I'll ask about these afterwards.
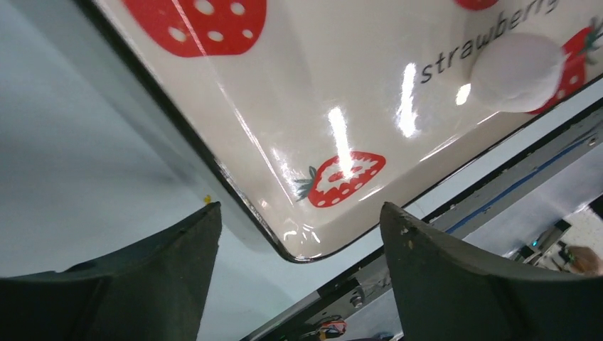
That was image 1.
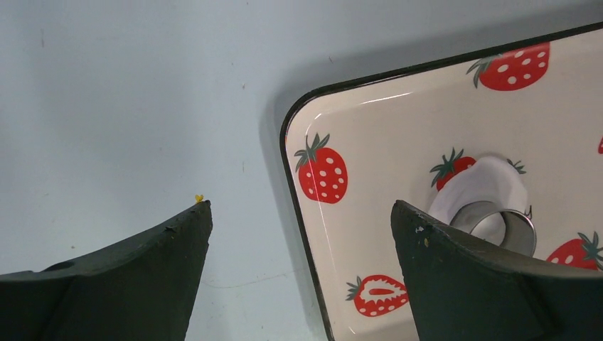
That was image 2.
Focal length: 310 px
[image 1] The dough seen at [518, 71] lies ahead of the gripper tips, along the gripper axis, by 7 cm.
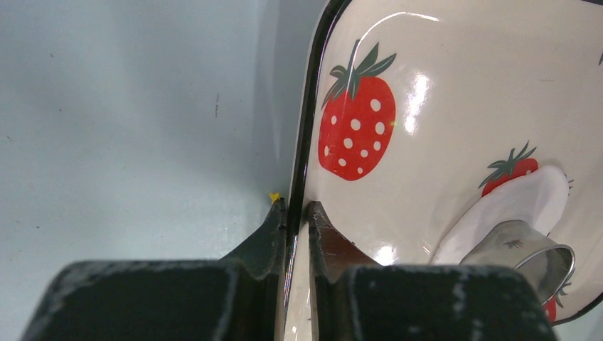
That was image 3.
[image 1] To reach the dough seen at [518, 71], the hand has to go right.
